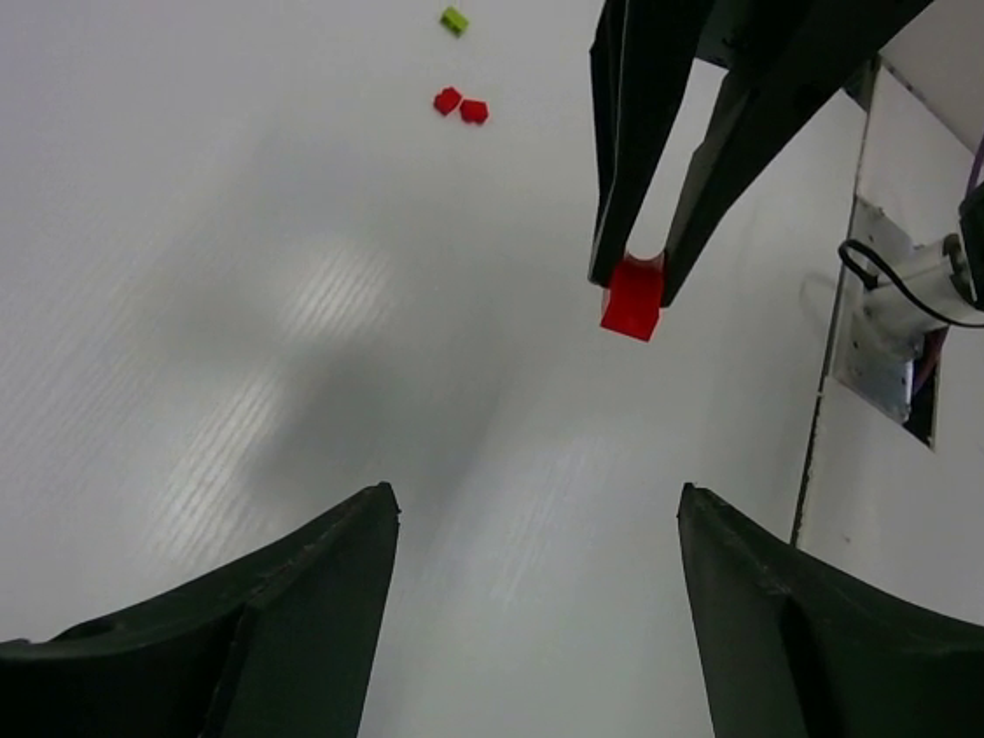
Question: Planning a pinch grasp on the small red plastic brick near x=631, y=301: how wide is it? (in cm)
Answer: roughly 1.7 cm

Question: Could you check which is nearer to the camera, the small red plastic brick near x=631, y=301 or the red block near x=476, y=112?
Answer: the small red plastic brick

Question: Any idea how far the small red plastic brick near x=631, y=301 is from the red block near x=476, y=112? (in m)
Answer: roughly 0.283 m

